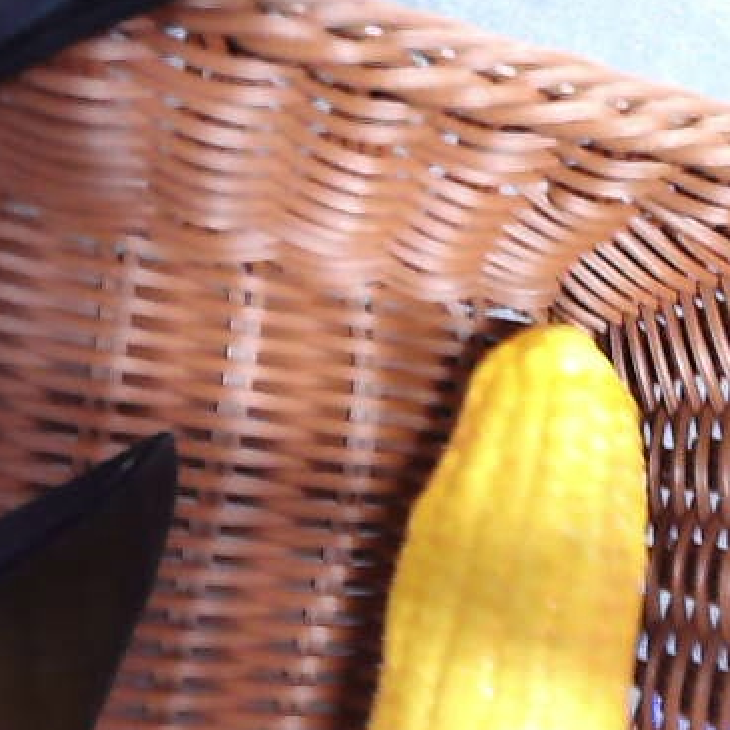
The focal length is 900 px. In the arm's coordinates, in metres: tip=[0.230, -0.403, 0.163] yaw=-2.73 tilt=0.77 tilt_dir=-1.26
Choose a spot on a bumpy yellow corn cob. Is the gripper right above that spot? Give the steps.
Bumpy yellow corn cob: pixel (519, 561)
Going straight down, the gripper lands at: (456, 499)
Gap right in the image ≈ 0.011 m
Gap up in the image ≈ -0.010 m
Image right, in the arm's axes = (cos(yaw), sin(yaw)) = (cos(-2.73), sin(-2.73)) = (-0.916, -0.400)
Image up, in the arm's axes = (-sin(yaw), cos(yaw)) = (0.400, -0.916)
Move = gap right × image right + gap up × image up = 0.011 × (-0.916, -0.400) + (-0.010) × (0.400, -0.916) = (-0.014, 0.005) m
Goal = tip + move = (0.230, -0.403) + (-0.014, 0.005) = (0.216, -0.398) m
Length of the move = √((-0.014)² + 0.005²) = 0.015 m
Lined up (within 0.02 m)? 0.015 < 0.02, so yes
